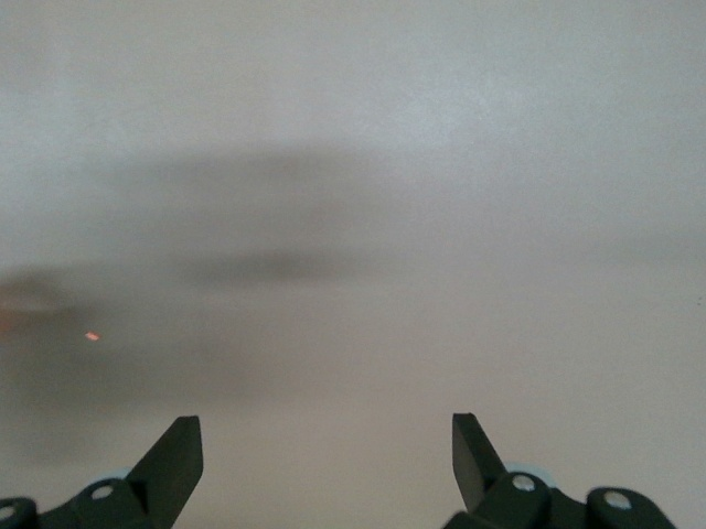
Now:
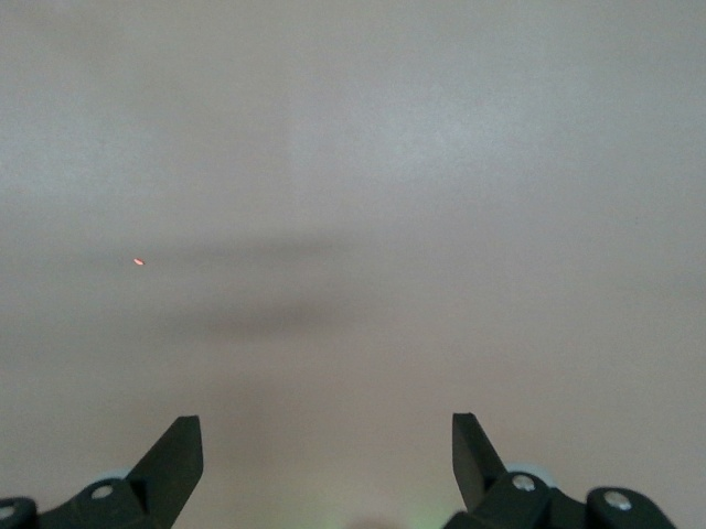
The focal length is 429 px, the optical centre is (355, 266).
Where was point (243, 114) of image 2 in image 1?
[212, 165]
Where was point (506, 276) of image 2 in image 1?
[533, 362]
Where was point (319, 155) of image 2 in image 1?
[309, 219]
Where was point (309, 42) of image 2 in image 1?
[297, 75]
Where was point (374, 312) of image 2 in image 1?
[374, 398]
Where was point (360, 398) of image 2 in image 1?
[355, 486]
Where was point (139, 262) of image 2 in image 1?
[92, 336]
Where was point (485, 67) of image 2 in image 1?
[527, 114]
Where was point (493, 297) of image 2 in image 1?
[516, 384]
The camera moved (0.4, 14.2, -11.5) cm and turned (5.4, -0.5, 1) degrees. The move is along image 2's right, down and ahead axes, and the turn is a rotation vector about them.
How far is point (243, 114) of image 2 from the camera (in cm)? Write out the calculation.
Match in image 1: (212, 165)
Lens distortion: small
With the camera's turn undone = (212, 165) rotated by (-5.4, 0.5, -1) degrees = (217, 210)
Shift in y = 210 - 114 = 96 px
Pixels from centre = 210 - 266 = -56 px
Depth = (focal length * move down - pixels from centre * move ahead) / shift = (429 * 14.2 - (-56) * (-11.5)) / 96 = (6091.8 - 644) / 96 = 5447.8 / 96 = 56.7 cm
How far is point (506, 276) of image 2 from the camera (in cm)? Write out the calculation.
Match in image 1: (533, 362)
Lens distortion: small
With the camera's turn undone = (533, 362) rotated by (-5.4, 0.5, -1) degrees = (544, 403)
Shift in y = 403 - 276 = 127 px
Pixels from centre = 403 - 266 = 137 px
Depth = (focal length * move down - pixels from centre * move ahead) / shift = (429 * 14.2 - 137 * (-11.5)) / 127 = (6091.8 - (-1575.5)) / 127 = 7667.3 / 127 = 60.4 cm
